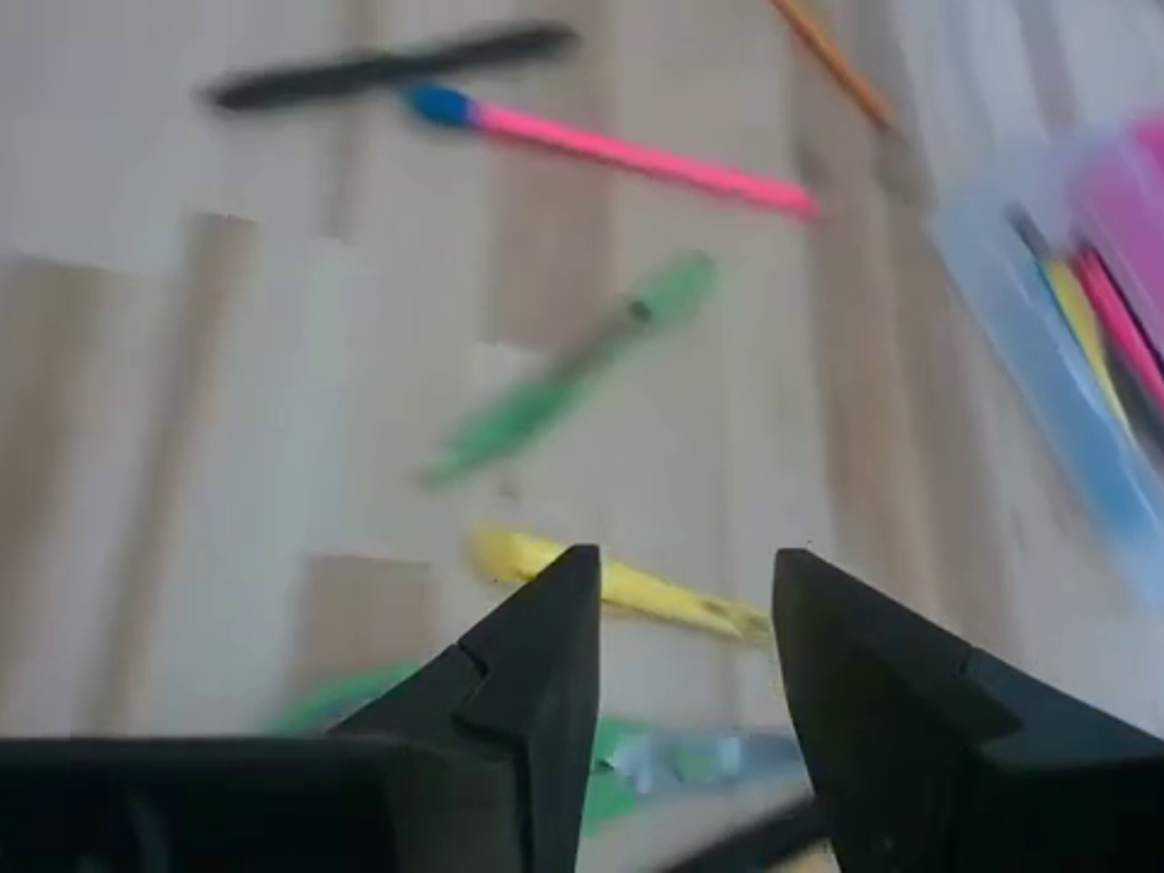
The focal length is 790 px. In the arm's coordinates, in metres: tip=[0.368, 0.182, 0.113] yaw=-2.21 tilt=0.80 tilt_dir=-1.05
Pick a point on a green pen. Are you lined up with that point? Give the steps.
Green pen: pixel (493, 435)
Where the gripper would land if it went straight down: (475, 657)
Gap right in the picture ≈ 0.000 m
Gap up in the picture ≈ 0.066 m
Picture right, in the arm's axes = (cos(yaw), sin(yaw)) = (cos(-2.21), sin(-2.21)) = (-0.597, -0.803)
Picture up, in the arm's axes = (-sin(yaw), cos(yaw)) = (0.803, -0.597)
Move = gap right × picture right + gap up × picture up = 0.000 × (-0.597, -0.803) + 0.066 × (0.803, -0.597) = (0.053, -0.039) m
Goal = tip + move = (0.368, 0.182) + (0.053, -0.039) = (0.421, 0.143) m
Length of the move = √(0.053² + (-0.039)²) = 0.066 m
Lined up (within 0.02 m)? 0.066 ≥ 0.02, so no
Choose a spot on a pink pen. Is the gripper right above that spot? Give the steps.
Pink pen: pixel (444, 105)
Where the gripper would land if it went straight down: (475, 657)
Gap right in the picture ≈ -0.024 m
Gap up in the picture ≈ 0.184 m
Picture right, in the arm's axes = (cos(yaw), sin(yaw)) = (cos(-2.21), sin(-2.21)) = (-0.597, -0.803)
Picture up, in the arm's axes = (-sin(yaw), cos(yaw)) = (0.803, -0.597)
Move = gap right × picture right + gap up × picture up = -0.024 × (-0.597, -0.803) + 0.184 × (0.803, -0.597) = (0.162, -0.091) m
Goal = tip + move = (0.368, 0.182) + (0.162, -0.091) = (0.530, 0.091) m
Length of the move = √(0.162² + (-0.091)²) = 0.186 m
Lined up (within 0.02 m)? 0.186 ≥ 0.02, so no
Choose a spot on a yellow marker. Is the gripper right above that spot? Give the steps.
Yellow marker: pixel (512, 556)
Where the gripper would land if it went straight down: (475, 657)
Gap right in the picture ≈ 0.008 m
Gap up in the picture ≈ 0.028 m
Picture right, in the arm's axes = (cos(yaw), sin(yaw)) = (cos(-2.21), sin(-2.21)) = (-0.597, -0.803)
Picture up, in the arm's axes = (-sin(yaw), cos(yaw)) = (0.803, -0.597)
Move = gap right × picture right + gap up × picture up = 0.008 × (-0.597, -0.803) + 0.028 × (0.803, -0.597) = (0.018, -0.023) m
Goal = tip + move = (0.368, 0.182) + (0.018, -0.023) = (0.386, 0.159) m
Length of the move = √(0.018² + (-0.023)²) = 0.029 m
Lined up (within 0.02 m)? 0.029 ≥ 0.02, so no
